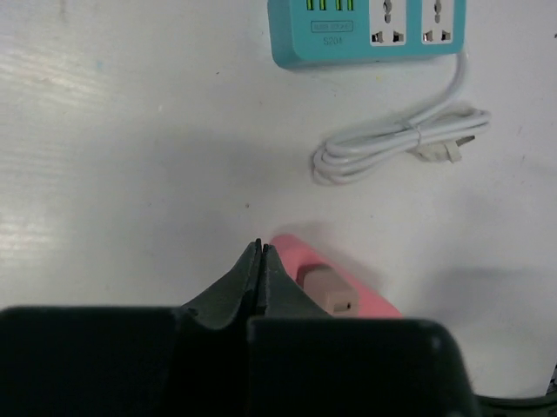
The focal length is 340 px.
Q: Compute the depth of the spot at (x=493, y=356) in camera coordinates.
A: About 47.1 cm
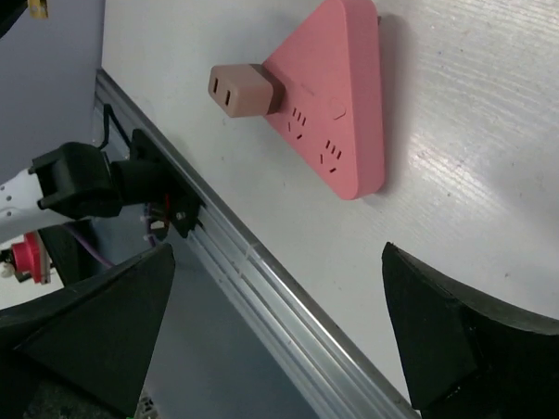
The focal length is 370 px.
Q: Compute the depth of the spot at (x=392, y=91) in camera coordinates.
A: About 25.6 cm
